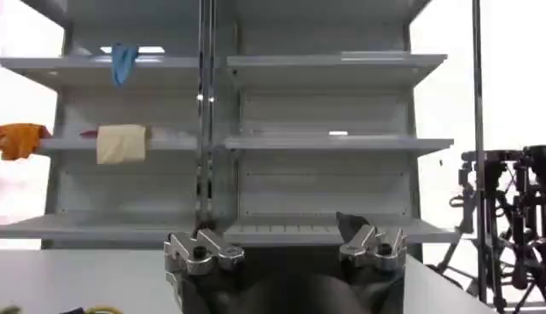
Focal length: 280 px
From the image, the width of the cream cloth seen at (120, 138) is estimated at 19.3 cm.
